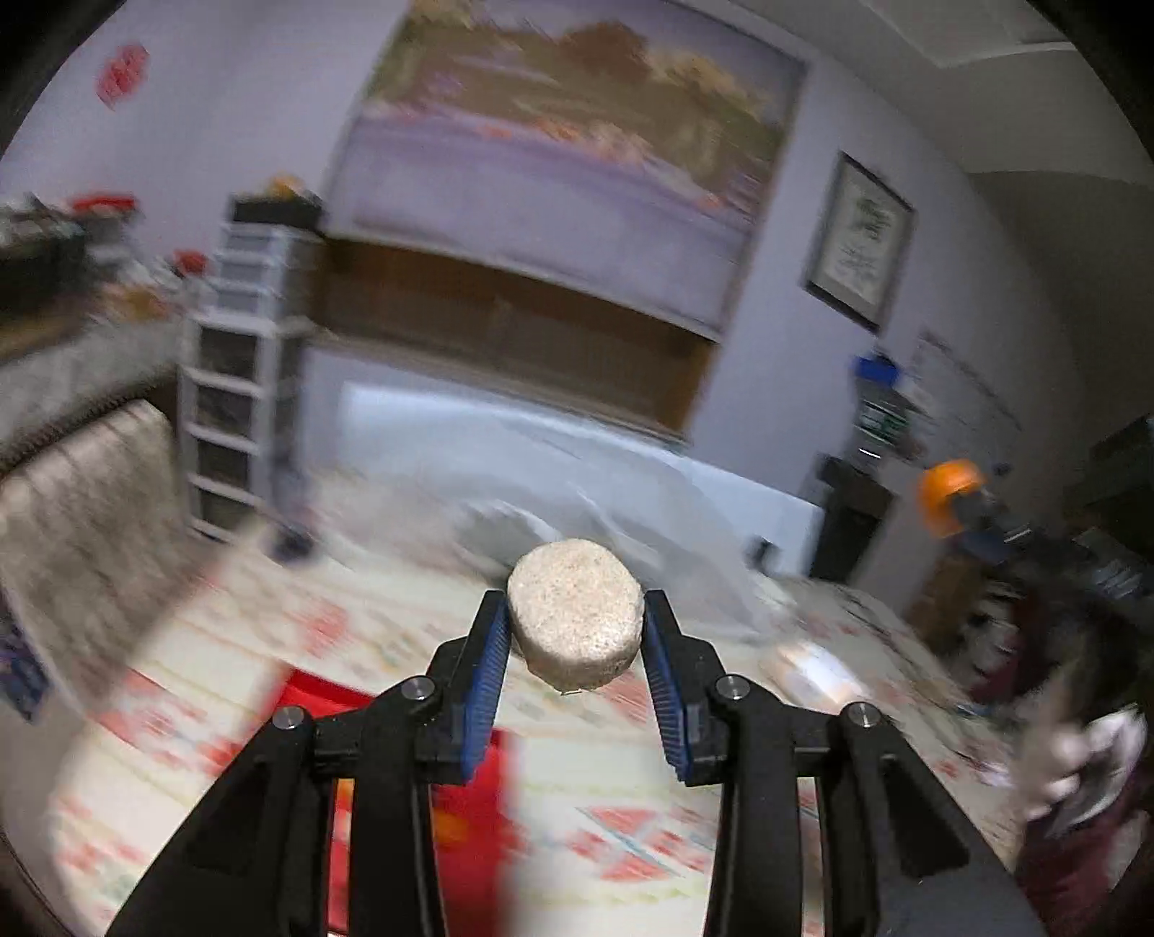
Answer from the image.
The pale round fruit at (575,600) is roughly 3.2 centimetres across.
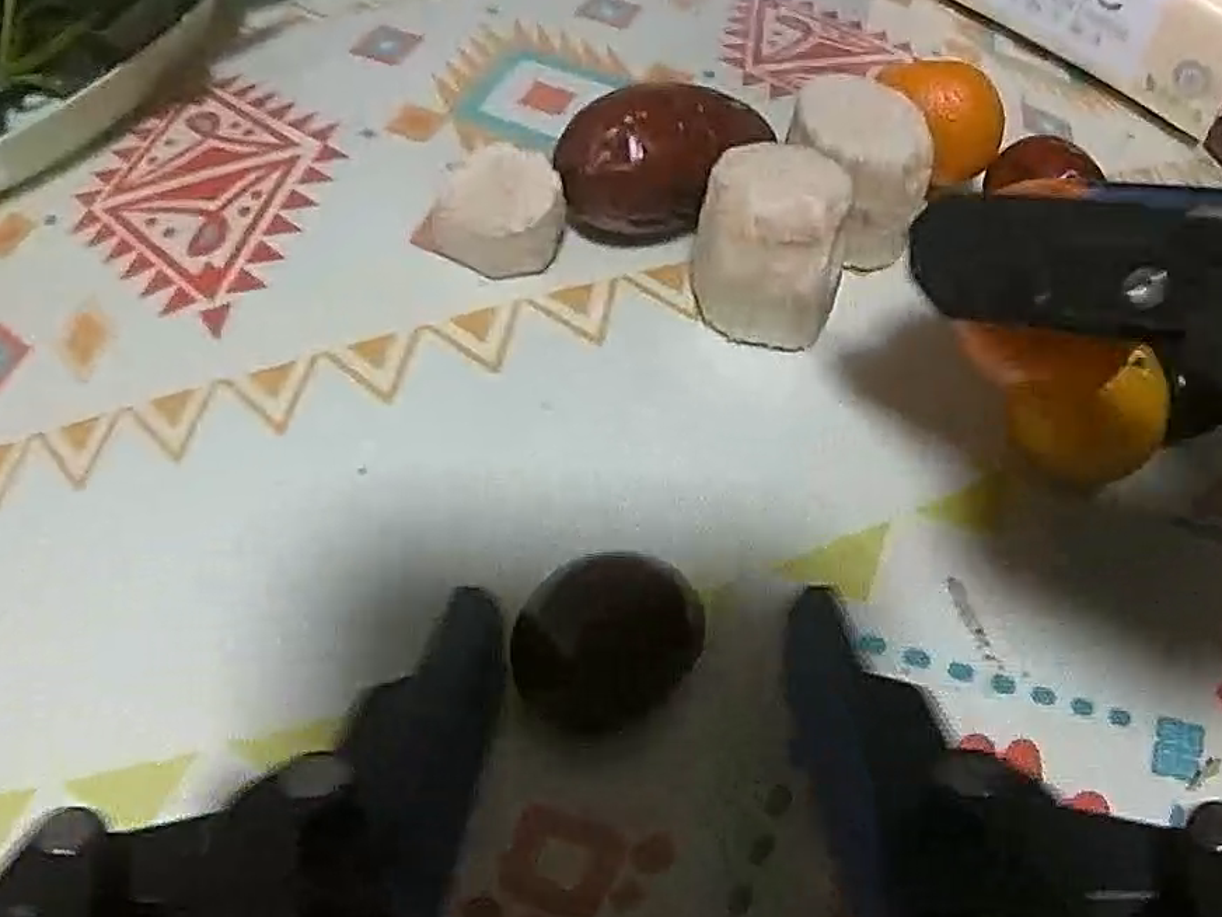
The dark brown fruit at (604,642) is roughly 2.8 centimetres across.
